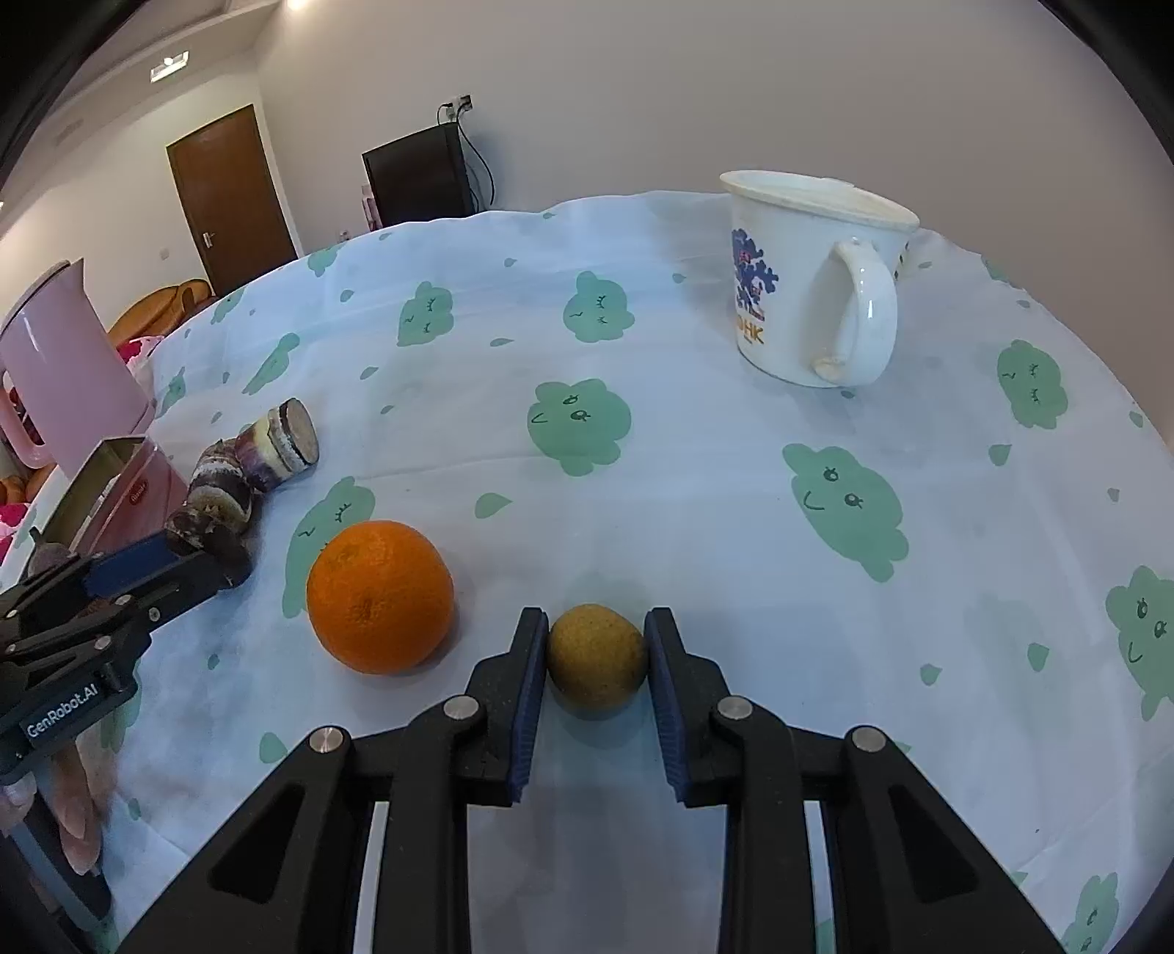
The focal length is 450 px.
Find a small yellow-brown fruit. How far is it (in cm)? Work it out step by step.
Pixel: (596, 657)
Endpoints: (555, 623), (634, 692)
Size in pixels = √((634 − 555)² + (692 − 623)²) = 105 px
Actual size ≈ 2.6 cm
Depth = focal length × actual size / size in pixels = 450 × 2.6 / 105 = 11.1 cm
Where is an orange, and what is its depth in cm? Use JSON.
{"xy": [381, 584], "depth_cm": 10.9}
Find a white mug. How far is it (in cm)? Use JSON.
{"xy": [817, 246], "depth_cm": 14.4}
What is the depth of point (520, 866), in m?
0.087
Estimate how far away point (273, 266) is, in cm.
290.6
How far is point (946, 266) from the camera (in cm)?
21.1
